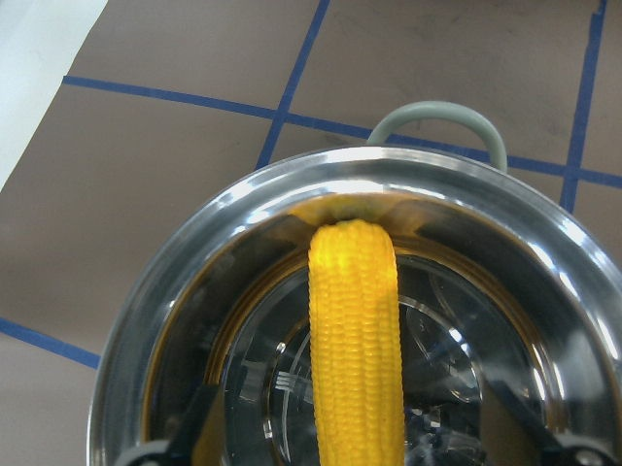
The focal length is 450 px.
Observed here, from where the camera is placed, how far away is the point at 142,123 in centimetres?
42.0

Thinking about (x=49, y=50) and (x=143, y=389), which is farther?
(x=49, y=50)

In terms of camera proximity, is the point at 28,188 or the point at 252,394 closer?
the point at 252,394

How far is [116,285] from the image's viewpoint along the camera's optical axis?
1.208 ft

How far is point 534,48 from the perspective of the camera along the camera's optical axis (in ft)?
1.243

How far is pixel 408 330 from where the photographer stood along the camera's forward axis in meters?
0.273

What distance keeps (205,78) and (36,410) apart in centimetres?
31.5

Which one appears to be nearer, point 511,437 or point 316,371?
point 511,437

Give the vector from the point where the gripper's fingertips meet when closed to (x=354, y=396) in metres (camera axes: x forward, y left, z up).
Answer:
(0.061, -0.007, -0.023)

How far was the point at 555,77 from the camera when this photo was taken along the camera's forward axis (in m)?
0.367

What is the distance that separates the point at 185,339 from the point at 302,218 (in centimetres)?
8.9

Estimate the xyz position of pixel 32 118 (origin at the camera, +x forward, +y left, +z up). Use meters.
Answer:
(0.448, 0.283, 0.113)

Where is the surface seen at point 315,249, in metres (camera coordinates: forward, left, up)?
(0.246, 0.000, -0.009)

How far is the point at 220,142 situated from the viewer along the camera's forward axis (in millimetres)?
399

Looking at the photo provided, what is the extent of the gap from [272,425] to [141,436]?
0.087m

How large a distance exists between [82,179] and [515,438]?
40.7 centimetres

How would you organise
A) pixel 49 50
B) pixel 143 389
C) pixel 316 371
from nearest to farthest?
1. pixel 143 389
2. pixel 316 371
3. pixel 49 50

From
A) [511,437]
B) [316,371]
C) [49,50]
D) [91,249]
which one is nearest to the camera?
[511,437]

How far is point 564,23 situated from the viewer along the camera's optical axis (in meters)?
0.382

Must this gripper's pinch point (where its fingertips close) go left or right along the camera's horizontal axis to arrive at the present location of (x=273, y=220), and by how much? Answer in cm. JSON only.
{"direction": "left", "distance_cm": 3.4}

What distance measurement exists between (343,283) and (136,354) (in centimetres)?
10.7

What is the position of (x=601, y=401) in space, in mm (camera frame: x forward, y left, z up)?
(191, -122, -72)

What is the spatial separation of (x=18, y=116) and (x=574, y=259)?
0.504 metres

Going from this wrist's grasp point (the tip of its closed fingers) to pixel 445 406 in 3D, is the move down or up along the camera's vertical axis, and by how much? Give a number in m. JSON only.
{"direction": "down", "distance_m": 0.042}

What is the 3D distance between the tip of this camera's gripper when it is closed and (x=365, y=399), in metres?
0.067

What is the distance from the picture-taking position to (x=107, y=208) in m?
0.395

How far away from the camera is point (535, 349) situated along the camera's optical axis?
0.234 meters
